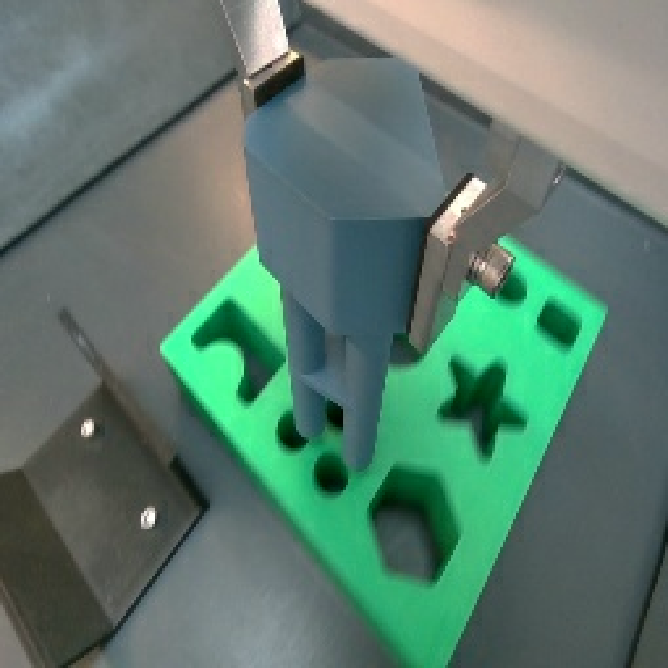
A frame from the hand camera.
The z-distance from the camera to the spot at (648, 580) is 10.5 in.
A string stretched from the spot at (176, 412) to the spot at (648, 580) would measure 13.3 in.
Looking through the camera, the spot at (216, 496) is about 11.3 in away.
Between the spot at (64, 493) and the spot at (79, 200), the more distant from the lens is the spot at (79, 200).
